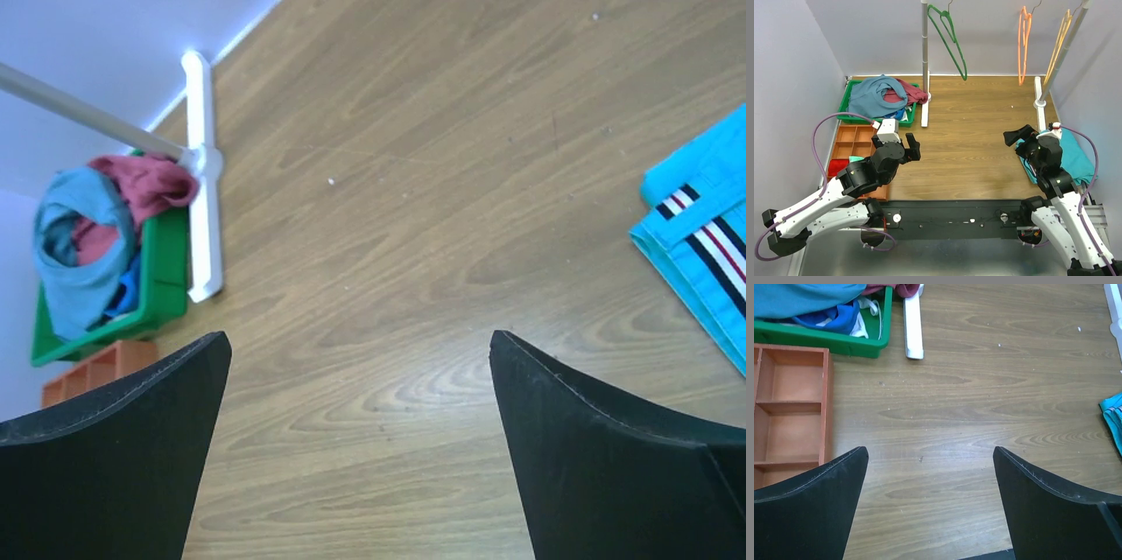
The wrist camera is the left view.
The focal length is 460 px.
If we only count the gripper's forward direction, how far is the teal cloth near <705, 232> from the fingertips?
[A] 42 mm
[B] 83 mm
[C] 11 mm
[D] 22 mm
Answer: [B]
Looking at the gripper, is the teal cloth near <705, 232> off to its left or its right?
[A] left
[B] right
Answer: [B]
